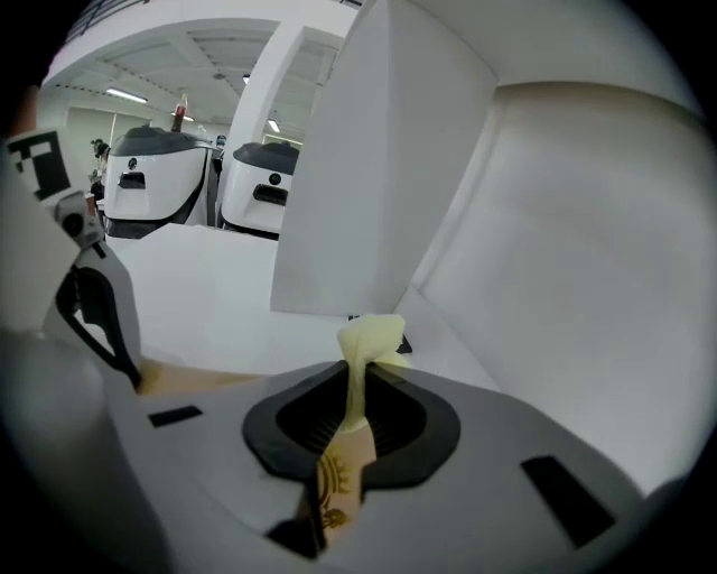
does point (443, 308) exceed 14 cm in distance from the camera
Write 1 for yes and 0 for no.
1
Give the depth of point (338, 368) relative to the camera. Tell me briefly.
The depth is 9.5 cm.
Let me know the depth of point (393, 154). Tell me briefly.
Maybe 17.3 cm.
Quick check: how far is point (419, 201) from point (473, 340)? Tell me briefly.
I get 21.0 cm.
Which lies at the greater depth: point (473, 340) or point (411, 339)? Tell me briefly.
point (411, 339)
